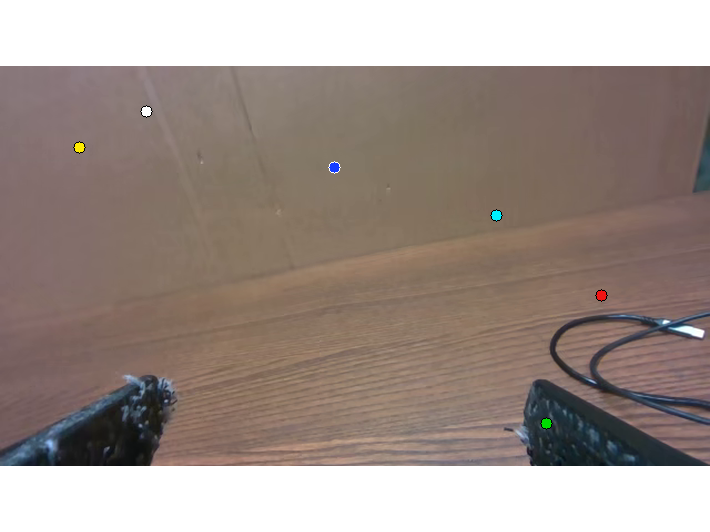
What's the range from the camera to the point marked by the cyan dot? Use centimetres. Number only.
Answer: 60.9
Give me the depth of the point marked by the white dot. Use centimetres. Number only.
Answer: 56.7
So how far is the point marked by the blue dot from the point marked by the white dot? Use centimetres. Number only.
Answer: 31.0
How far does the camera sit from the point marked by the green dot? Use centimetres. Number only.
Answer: 8.6
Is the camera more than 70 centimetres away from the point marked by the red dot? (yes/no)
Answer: No.
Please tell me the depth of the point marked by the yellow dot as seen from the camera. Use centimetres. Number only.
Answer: 59.6
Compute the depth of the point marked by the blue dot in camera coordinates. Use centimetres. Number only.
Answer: 59.3
